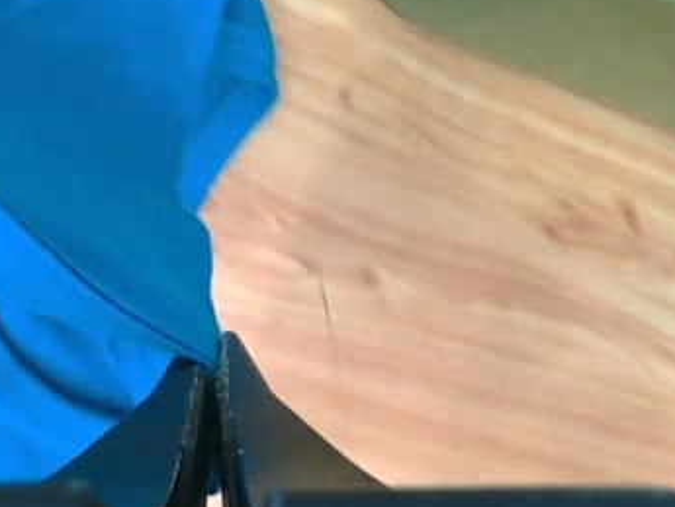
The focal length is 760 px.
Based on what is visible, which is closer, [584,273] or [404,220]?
[404,220]

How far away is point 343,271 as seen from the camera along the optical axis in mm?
355

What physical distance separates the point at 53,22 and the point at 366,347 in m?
0.199

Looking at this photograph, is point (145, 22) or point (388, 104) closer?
point (145, 22)

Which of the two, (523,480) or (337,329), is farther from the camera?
(523,480)

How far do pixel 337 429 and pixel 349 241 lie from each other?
0.291 feet

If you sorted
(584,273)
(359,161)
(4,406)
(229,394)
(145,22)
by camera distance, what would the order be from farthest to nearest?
(584,273)
(359,161)
(145,22)
(4,406)
(229,394)

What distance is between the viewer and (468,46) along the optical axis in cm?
36.4

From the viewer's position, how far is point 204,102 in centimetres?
31.5

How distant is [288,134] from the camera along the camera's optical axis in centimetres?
34.0

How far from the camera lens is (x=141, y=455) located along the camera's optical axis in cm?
8.4

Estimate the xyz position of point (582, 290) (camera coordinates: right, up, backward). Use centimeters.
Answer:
(12.0, -1.8, -39.8)

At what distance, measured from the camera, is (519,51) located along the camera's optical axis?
325mm

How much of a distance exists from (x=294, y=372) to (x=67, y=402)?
0.111 m

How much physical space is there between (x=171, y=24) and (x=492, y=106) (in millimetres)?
158

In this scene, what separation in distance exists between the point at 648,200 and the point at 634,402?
104 mm

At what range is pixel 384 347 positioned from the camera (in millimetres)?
366

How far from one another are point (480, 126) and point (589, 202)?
7.0 centimetres

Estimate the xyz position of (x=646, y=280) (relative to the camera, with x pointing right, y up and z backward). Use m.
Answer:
(0.154, -0.014, -0.410)

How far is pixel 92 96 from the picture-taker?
28.2 cm

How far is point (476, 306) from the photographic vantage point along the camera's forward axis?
38.0 cm

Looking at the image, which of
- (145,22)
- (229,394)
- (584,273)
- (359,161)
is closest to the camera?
(229,394)

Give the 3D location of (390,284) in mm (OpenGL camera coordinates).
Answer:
(24, -15, -364)
